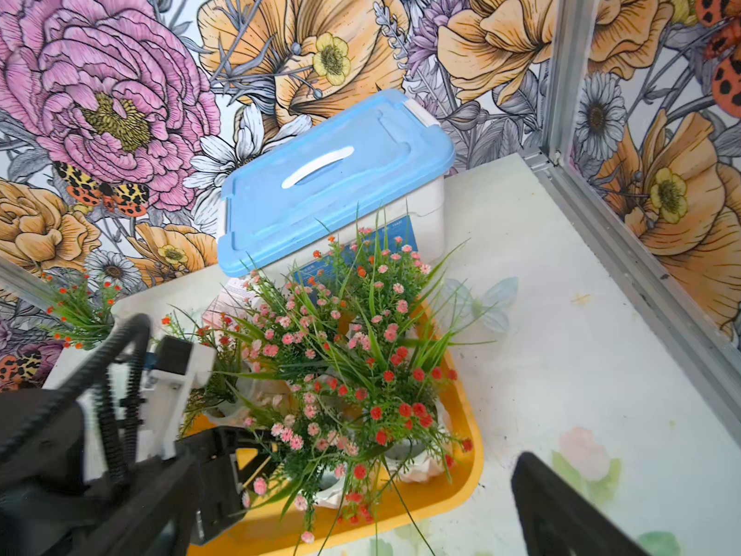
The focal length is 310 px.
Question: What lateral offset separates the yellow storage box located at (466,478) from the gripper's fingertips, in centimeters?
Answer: 9.7 cm to the right

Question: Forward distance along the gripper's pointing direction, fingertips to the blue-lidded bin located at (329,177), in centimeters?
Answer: approx. 35.1 cm

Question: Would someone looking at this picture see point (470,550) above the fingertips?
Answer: no

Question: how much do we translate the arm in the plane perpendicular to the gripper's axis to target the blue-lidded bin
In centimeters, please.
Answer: 3.3 cm to the left, then 3.1 cm up

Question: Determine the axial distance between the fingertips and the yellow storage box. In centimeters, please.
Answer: approx. 11.2 cm

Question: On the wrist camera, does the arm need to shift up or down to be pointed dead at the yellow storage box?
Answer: down

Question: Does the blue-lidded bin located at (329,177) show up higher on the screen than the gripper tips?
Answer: yes

